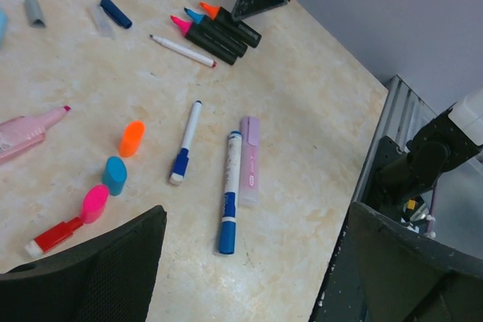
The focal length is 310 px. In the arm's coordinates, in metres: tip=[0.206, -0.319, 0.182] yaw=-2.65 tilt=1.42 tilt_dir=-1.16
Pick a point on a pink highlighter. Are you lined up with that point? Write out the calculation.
Pink highlighter: at (3, 142)
Where the gripper would land if lowered vertically: (172, 276)
Gap right in the image: about -0.152 m
Gap up in the image: about 0.083 m
Image right, in the arm's axes = (cos(yaw), sin(yaw)) = (cos(-2.65), sin(-2.65)) = (-0.882, -0.472)
Image up, in the arm's axes = (-sin(yaw), cos(yaw)) = (0.472, -0.882)
Move = gap right * image right + gap up * image up = -0.152 * (-0.882, -0.472) + 0.083 * (0.472, -0.882) = (0.173, -0.001) m
Goal = tip + move = (0.206, -0.319) + (0.173, -0.001) = (0.379, -0.320) m
Length of the move = sqrt(0.173^2 + (-0.001)^2) = 0.173 m
Lined up (within 0.02 m)? 0.173 >= 0.02, so no
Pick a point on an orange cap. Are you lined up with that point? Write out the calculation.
Orange cap: at (135, 128)
Where the gripper would land if lowered vertically: (172, 276)
Gap right in the image: about -0.061 m
Gap up in the image: about 0.120 m
Image right, in the arm's axes = (cos(yaw), sin(yaw)) = (cos(-2.65), sin(-2.65)) = (-0.882, -0.472)
Image up, in the arm's axes = (-sin(yaw), cos(yaw)) = (0.472, -0.882)
Move = gap right * image right + gap up * image up = -0.061 * (-0.882, -0.472) + 0.120 * (0.472, -0.882) = (0.110, -0.077) m
Goal = tip + move = (0.206, -0.319) + (0.110, -0.077) = (0.316, -0.396) m
Length of the move = sqrt(0.110^2 + (-0.077)^2) = 0.134 m
Lined up (within 0.02 m)? 0.134 >= 0.02, so no
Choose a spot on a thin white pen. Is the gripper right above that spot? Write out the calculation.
Thin white pen: at (167, 43)
Where the gripper would land if lowered vertically: (172, 276)
Gap right in the image: about -0.051 m
Gap up in the image: about 0.269 m
Image right, in the arm's axes = (cos(yaw), sin(yaw)) = (cos(-2.65), sin(-2.65)) = (-0.882, -0.472)
Image up, in the arm's axes = (-sin(yaw), cos(yaw)) = (0.472, -0.882)
Move = gap right * image right + gap up * image up = -0.051 * (-0.882, -0.472) + 0.269 * (0.472, -0.882) = (0.172, -0.213) m
Goal = tip + move = (0.206, -0.319) + (0.172, -0.213) = (0.378, -0.532) m
Length of the move = sqrt(0.172^2 + (-0.213)^2) = 0.274 m
Lined up (within 0.02 m)? 0.274 >= 0.02, so no
